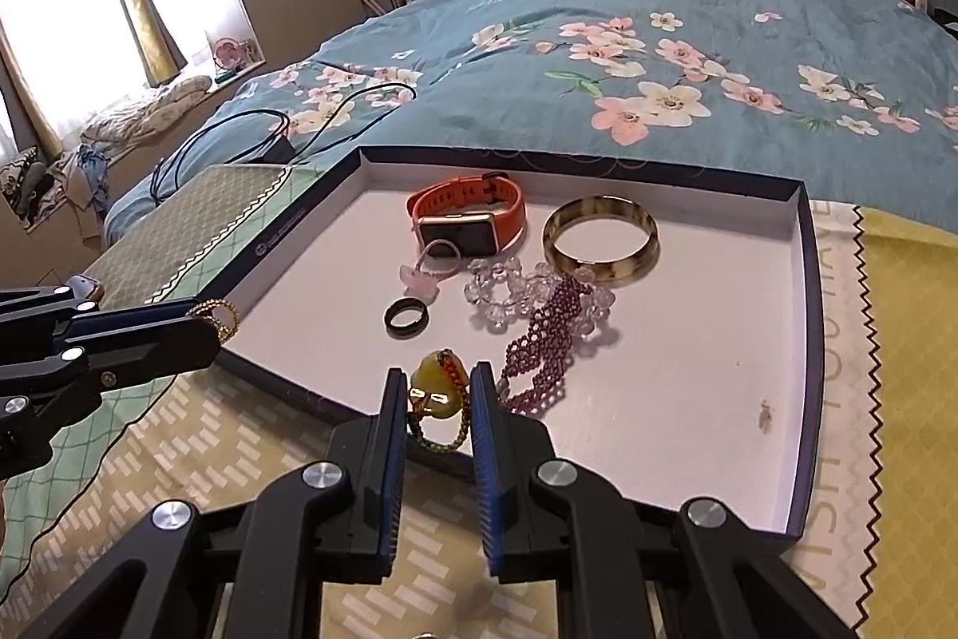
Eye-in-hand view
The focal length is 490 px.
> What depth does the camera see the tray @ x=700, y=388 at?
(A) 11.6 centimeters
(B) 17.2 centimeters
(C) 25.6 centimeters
B
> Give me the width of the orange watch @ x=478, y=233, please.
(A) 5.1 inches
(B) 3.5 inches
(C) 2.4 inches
C
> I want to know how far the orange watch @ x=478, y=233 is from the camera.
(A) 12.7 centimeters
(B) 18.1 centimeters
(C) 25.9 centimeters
C
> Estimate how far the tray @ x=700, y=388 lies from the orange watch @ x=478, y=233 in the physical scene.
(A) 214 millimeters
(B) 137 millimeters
B
